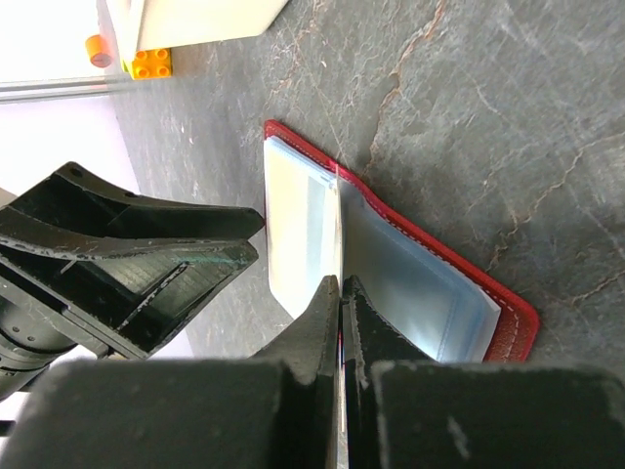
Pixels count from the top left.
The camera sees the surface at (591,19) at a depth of 3.0 in.
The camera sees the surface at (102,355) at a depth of 9.3 in.
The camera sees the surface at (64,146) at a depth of 35.0 in.
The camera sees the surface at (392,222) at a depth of 5.6 in.
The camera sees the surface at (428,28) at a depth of 4.4 in.
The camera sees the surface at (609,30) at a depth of 2.9 in.
